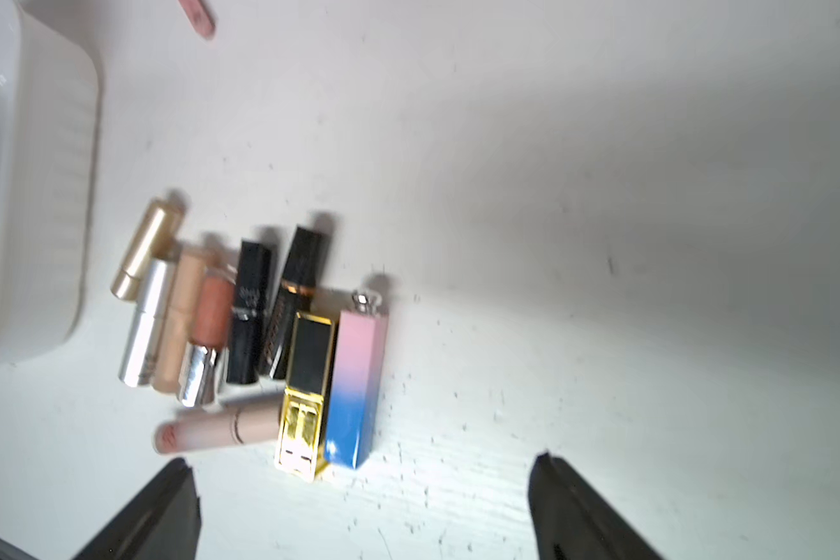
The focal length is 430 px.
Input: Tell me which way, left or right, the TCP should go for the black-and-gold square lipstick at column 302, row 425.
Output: left
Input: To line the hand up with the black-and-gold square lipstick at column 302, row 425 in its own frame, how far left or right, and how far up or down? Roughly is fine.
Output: left 3 centimeters and down 9 centimeters
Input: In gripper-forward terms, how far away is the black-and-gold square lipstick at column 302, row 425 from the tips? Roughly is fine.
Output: 9 centimeters
